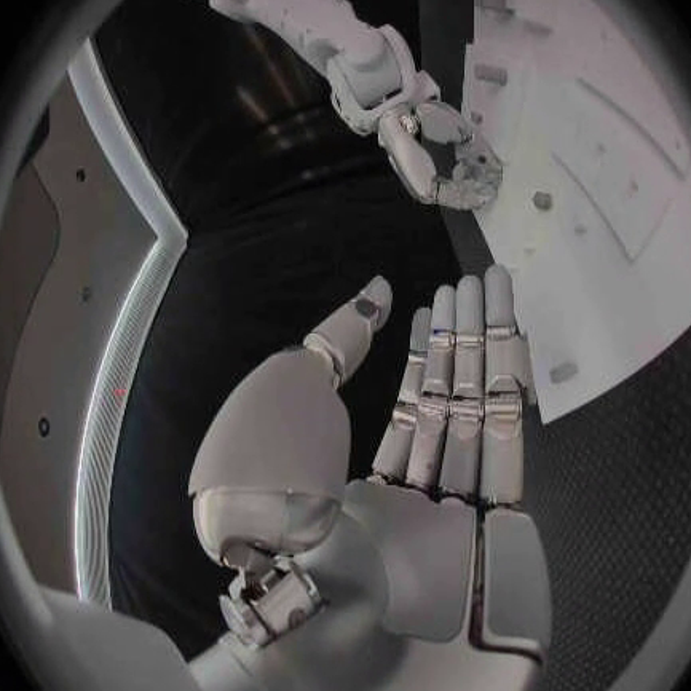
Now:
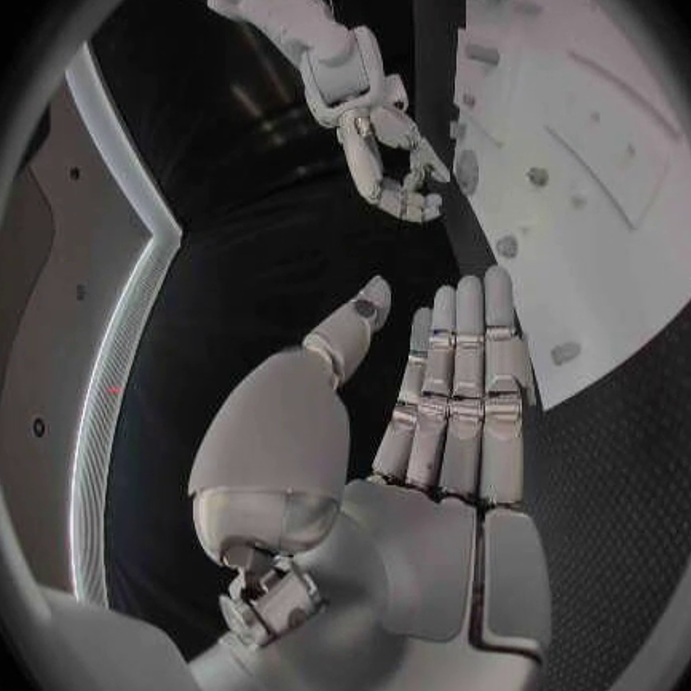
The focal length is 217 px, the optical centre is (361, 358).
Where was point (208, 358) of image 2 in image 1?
[213, 360]
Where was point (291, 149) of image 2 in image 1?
[296, 153]
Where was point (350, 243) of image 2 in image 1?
[355, 249]
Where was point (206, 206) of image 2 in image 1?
[211, 208]
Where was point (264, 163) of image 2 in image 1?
[269, 167]
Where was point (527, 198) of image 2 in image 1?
[531, 221]
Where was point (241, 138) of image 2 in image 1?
[247, 141]
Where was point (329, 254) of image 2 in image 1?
[334, 260]
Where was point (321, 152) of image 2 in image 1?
[326, 157]
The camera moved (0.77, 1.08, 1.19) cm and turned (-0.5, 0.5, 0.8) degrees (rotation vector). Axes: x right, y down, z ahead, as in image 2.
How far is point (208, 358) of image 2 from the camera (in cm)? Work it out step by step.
In image 1: (213, 360)
Lens distortion: too large to triangulate
Depth ≈ 80.4 cm
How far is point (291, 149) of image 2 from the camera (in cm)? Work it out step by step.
In image 1: (296, 153)
Lens distortion: too large to triangulate
Depth ≈ 103.2 cm
